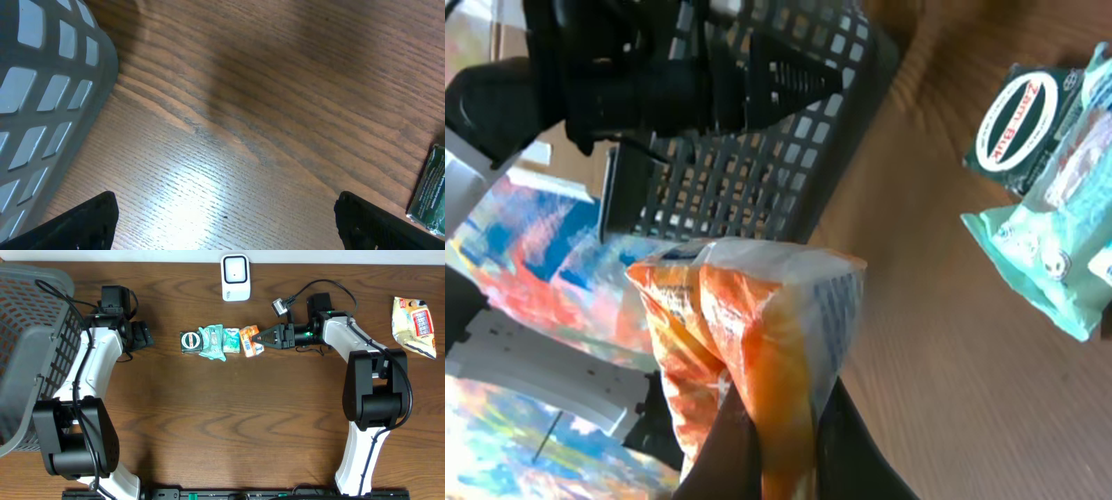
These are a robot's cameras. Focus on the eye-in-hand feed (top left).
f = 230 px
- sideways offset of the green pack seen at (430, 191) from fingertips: Right by 15.9 centimetres
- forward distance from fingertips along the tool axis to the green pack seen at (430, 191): 6.2 centimetres
